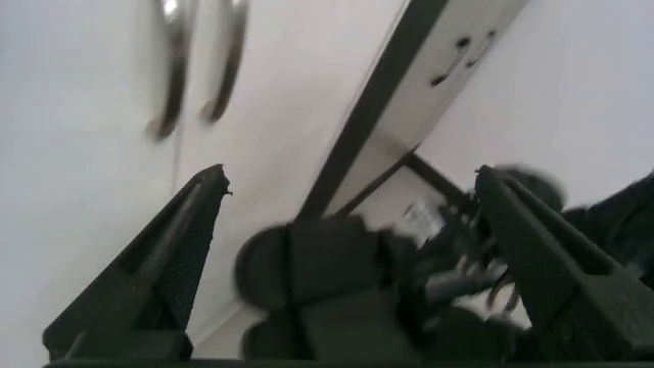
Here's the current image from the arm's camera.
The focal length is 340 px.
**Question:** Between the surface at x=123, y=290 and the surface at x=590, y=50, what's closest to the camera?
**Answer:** The surface at x=123, y=290

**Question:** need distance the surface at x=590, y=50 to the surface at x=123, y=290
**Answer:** 47.2in

